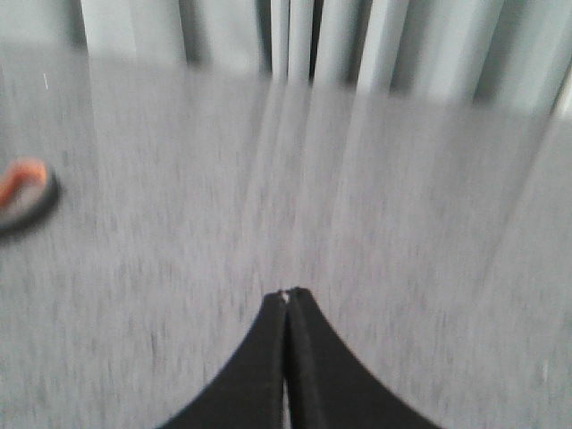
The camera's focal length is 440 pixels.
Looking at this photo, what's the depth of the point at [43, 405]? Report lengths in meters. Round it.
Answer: 0.16 m
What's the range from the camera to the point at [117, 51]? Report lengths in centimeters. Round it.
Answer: 58 cm
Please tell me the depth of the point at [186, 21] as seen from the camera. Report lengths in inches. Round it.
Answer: 23 in
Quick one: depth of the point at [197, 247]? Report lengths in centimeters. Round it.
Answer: 26 cm
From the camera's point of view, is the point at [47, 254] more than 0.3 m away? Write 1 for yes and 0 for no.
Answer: 0
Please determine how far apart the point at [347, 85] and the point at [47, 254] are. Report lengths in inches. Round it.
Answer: 18 in
